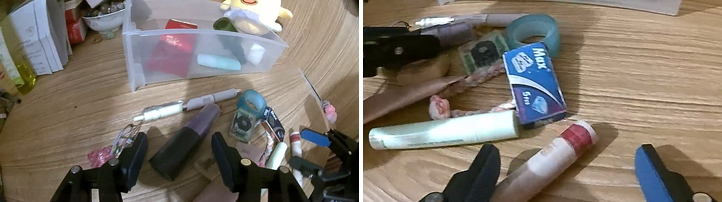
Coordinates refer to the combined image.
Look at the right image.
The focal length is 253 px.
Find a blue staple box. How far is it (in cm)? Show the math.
Position in the image: (536, 81)
Endpoints: (511, 91), (556, 78)
Span in the image = sqrt((556 - 511)**2 + (91 - 78)**2) = 47 px
Physical span ~ 2.7 cm
Depth = focal length * physical span / span in the image = 253 * 2.7 / 47 = 14.5 cm
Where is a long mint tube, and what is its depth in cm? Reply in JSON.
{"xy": [444, 132], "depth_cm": 13.0}
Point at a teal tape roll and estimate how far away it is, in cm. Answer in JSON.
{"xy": [534, 32], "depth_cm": 18.9}
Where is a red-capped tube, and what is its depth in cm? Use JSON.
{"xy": [546, 175], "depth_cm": 11.4}
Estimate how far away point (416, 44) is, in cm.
15.9
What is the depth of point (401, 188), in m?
0.122
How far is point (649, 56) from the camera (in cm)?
17.0
